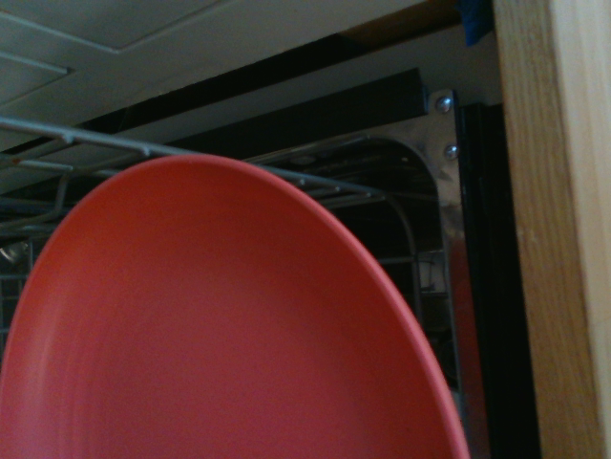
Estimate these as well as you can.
From where the picture was taken, the spot at [590, 386] is about 22 centimeters away.
The camera is separated from the spot at [100, 114] by 43 centimeters.
Of the spot at [252, 140] and the spot at [497, 185], nearest the camera position is the spot at [497, 185].
Measured from the camera, the closer of the spot at [244, 22] and the spot at [200, 114] is the spot at [244, 22].
The spot at [144, 43] lies at roughly 31 centimeters from the camera.
